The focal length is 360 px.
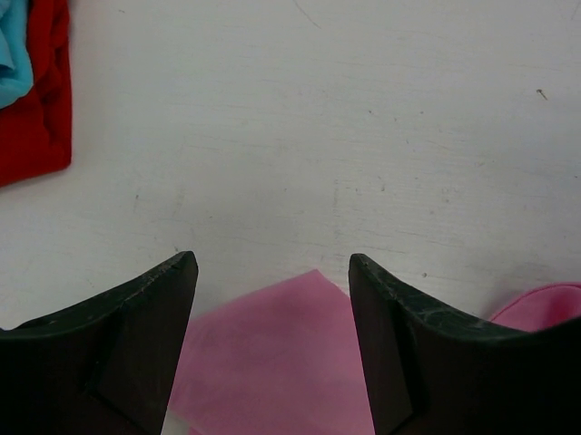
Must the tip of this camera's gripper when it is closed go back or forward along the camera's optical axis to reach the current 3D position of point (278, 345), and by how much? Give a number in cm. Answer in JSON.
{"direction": "forward", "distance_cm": 5.9}

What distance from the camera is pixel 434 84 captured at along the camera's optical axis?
0.864 ft

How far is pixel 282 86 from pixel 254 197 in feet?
0.297

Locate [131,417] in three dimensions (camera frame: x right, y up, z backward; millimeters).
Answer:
(-39, -50, -90)

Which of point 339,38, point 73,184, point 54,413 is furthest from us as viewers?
point 339,38

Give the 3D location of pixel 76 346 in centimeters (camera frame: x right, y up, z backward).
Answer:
(-3.9, -2.4, -6.7)

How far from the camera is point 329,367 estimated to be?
205 mm

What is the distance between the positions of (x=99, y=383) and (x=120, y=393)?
12 millimetres

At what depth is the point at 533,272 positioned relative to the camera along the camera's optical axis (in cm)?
22.3

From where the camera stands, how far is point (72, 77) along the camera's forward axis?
28.0cm

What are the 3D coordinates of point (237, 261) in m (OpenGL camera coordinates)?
(-0.030, -0.026, -0.233)

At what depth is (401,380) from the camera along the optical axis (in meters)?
0.083

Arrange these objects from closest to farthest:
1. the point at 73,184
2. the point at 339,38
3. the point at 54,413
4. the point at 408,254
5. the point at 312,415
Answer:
the point at 54,413 → the point at 312,415 → the point at 408,254 → the point at 73,184 → the point at 339,38

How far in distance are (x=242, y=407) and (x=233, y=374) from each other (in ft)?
0.061

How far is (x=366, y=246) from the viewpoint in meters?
0.232

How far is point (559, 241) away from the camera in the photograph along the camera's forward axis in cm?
22.7

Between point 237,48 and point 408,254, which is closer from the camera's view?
point 408,254

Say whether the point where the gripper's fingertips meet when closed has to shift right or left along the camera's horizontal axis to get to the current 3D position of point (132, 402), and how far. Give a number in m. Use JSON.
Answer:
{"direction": "left", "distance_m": 0.034}

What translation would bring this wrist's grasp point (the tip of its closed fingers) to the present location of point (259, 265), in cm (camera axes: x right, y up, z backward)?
(-1.1, -1.2, -8.2)

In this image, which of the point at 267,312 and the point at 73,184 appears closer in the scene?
the point at 267,312

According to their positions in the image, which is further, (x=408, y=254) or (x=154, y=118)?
(x=154, y=118)

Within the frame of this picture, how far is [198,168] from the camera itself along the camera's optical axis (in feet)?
0.831

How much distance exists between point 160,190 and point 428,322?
0.214 meters

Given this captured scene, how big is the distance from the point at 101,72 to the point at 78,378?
0.280 m

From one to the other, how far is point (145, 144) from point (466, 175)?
0.749 feet

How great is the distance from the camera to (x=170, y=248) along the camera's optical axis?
0.238 m

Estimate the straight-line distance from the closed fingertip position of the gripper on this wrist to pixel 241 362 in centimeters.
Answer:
9.0
